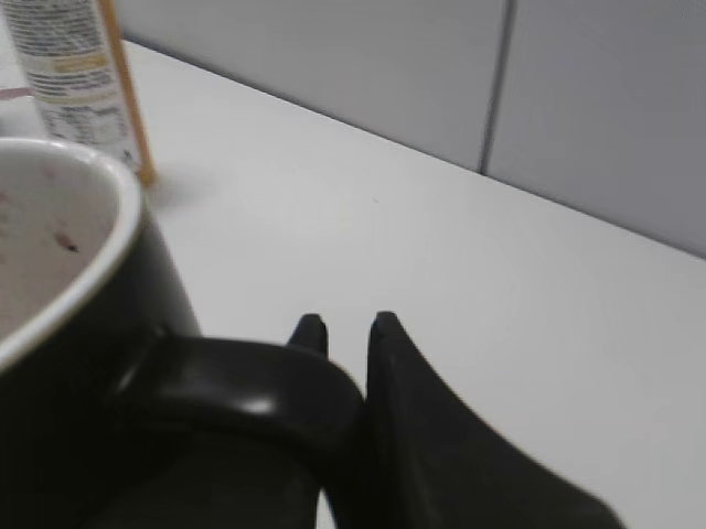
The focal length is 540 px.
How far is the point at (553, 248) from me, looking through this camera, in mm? I'd estimate 286 millimeters.
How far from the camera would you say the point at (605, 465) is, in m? It's about 0.192 meters away.
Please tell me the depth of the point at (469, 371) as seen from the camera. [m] The depth is 0.222 meters.
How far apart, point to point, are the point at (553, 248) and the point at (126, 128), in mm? Best guess: 236 millimeters.
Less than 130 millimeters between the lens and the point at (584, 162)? No.
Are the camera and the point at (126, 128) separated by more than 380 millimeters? No.
